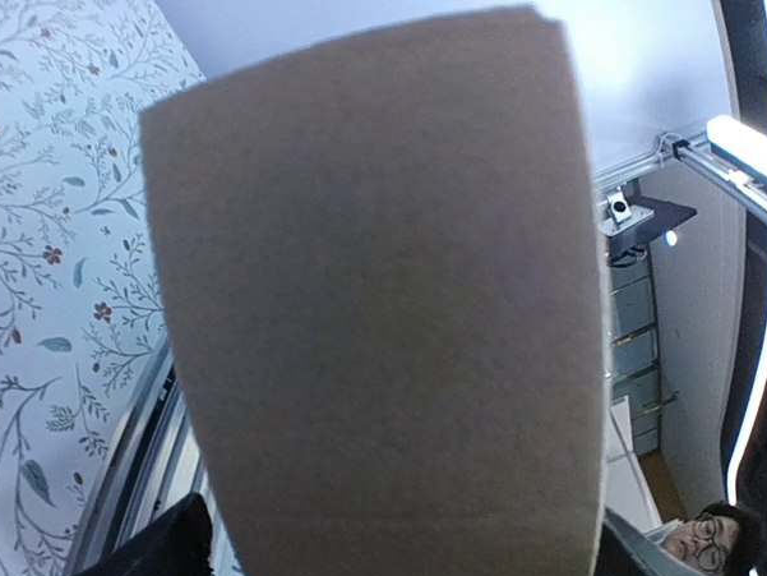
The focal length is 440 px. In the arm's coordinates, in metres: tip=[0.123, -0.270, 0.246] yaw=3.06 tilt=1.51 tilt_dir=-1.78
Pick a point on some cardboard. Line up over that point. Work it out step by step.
Cardboard: pixel (370, 207)
Going straight down, the gripper lands at: (12, 556)
Offset right in the picture ~ -0.069 m (measured in the arm's xy plane; from this camera angle, the point appears right of the landing spot)
Offset up in the picture ~ -0.001 m
Picture right, in the arm's axes = (cos(yaw), sin(yaw)) = (cos(3.06), sin(3.06)) = (-0.997, 0.082)
Picture up, in the arm's axes = (-sin(yaw), cos(yaw)) = (-0.082, -0.997)
Move = offset right * picture right + offset up * picture up = -0.069 * (-0.997, 0.082) + (-0.001) * (-0.082, -0.997) = (0.069, -0.005) m
Target = tip + move = (0.123, -0.270) + (0.069, -0.005) = (0.192, -0.275) m
Distance to move = sqrt(0.069**2 + (-0.005)**2) = 0.069 m
Lined up already (within 0.02 m)? 0.069 >= 0.02, so no
